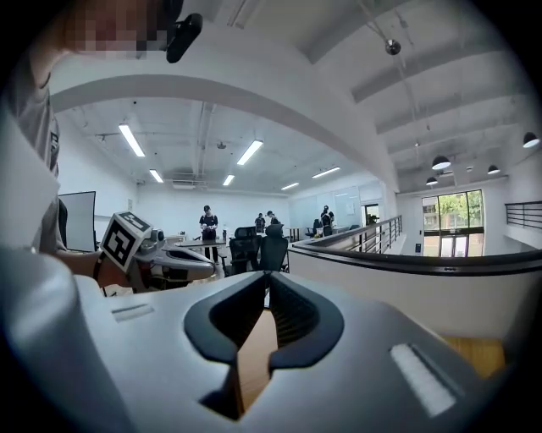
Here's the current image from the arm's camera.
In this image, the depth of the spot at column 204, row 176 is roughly 5.47 m.
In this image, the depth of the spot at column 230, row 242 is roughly 1.69 m.
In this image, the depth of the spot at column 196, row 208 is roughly 5.60 m.
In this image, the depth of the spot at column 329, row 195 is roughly 5.33 m.
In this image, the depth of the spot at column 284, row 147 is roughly 4.07 m.
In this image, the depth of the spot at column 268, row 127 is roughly 3.02 m.
